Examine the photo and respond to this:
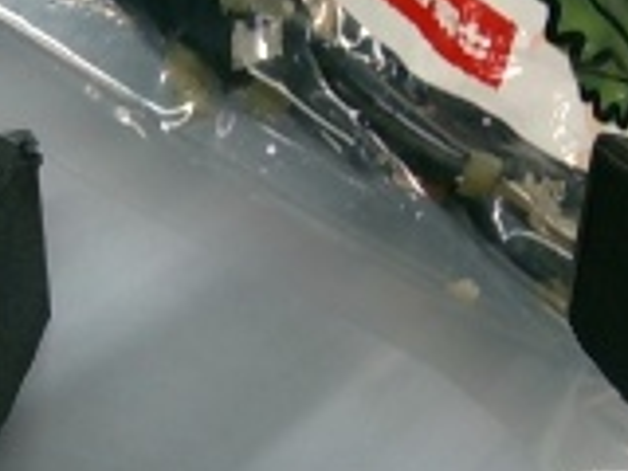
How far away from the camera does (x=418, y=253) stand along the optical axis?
0.112 m

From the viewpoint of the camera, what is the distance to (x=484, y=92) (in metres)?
0.122

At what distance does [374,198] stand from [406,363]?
0.028 meters

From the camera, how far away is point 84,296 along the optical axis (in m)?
0.104

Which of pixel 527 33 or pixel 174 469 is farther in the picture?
pixel 527 33

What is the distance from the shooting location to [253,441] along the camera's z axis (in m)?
0.110

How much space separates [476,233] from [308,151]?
0.026 meters

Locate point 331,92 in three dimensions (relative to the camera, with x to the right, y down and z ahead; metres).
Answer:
(0.002, -0.018, 0.110)

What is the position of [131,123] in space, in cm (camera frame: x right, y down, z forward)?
(-2.5, -1.5, 11.4)

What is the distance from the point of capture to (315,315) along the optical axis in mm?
120

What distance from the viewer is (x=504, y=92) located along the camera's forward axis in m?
0.124

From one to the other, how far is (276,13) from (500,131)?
36 mm

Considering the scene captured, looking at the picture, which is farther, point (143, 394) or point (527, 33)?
point (527, 33)

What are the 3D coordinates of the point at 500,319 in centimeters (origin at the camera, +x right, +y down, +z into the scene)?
(2.4, 1.1, 11.5)

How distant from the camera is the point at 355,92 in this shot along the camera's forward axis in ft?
0.365

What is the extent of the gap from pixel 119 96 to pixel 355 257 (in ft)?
0.141

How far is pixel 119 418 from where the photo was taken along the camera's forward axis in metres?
0.102

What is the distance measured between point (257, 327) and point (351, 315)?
15 mm

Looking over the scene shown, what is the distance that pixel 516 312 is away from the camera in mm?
115

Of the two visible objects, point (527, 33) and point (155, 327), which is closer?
point (155, 327)
